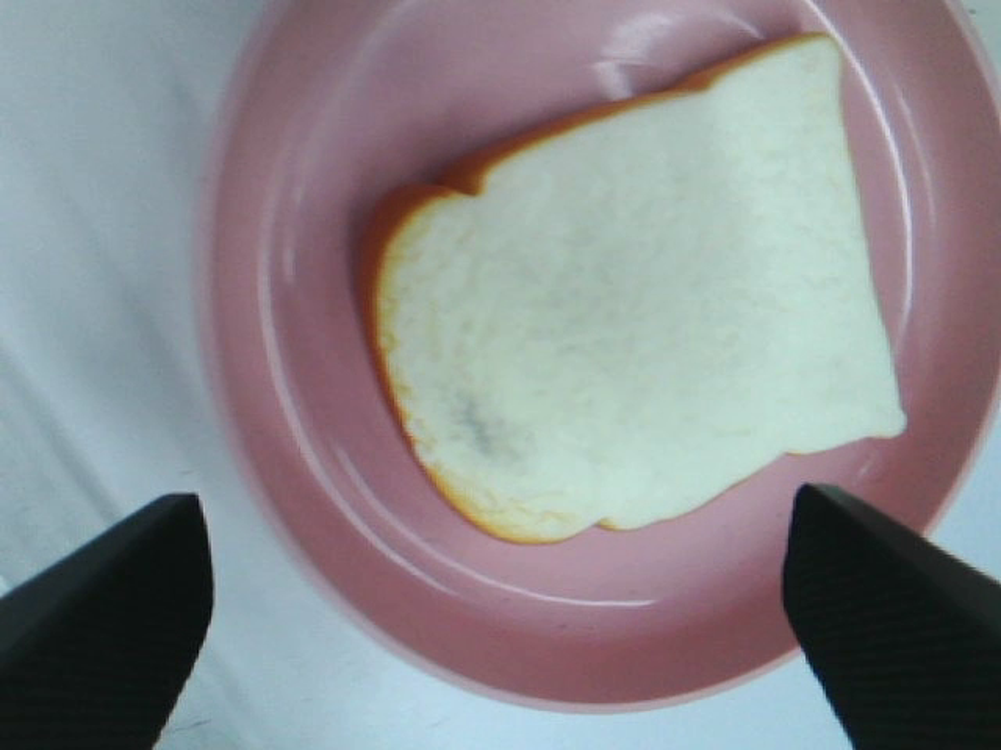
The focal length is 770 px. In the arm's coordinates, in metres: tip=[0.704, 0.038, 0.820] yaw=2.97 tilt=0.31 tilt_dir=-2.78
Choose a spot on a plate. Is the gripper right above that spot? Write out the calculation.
Plate: pixel (355, 97)
Where the gripper would land: (423, 424)
Error right in the picture: about -0.013 m
Error up in the picture: about 0.073 m
Picture right, in the arm's axes = (cos(yaw), sin(yaw)) = (cos(2.97), sin(2.97)) = (-0.985, 0.171)
Picture up, in the arm's axes = (-sin(yaw), cos(yaw)) = (-0.171, -0.985)
Move = error right * picture right + error up * picture up = -0.013 * (-0.985, 0.171) + 0.073 * (-0.171, -0.985) = (0.000, -0.074) m
Target = tip + move = (0.704, 0.038) + (0.000, -0.074) = (0.704, -0.036) m
Length of the move = sqrt(0.000^2 + (-0.074)^2) = 0.074 m
Lined up (within 0.02 m)? 0.074 >= 0.02, so no
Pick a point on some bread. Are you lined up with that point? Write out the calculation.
Bread: pixel (623, 313)
Where the gripper would land: (423, 424)
Error right in the picture: about 0.046 m
Error up in the picture: about 0.026 m
Picture right, in the arm's axes = (cos(yaw), sin(yaw)) = (cos(2.97), sin(2.97)) = (-0.985, 0.171)
Picture up, in the arm's axes = (-sin(yaw), cos(yaw)) = (-0.171, -0.985)
Move = error right * picture right + error up * picture up = 0.046 * (-0.985, 0.171) + 0.026 * (-0.171, -0.985) = (-0.050, -0.018) m
Target = tip + move = (0.704, 0.038) + (-0.050, -0.018) = (0.654, 0.020) m
Length of the move = sqrt((-0.050)^2 + (-0.018)^2) = 0.053 m
Lined up (within 0.02 m)? 0.053 >= 0.02, so no
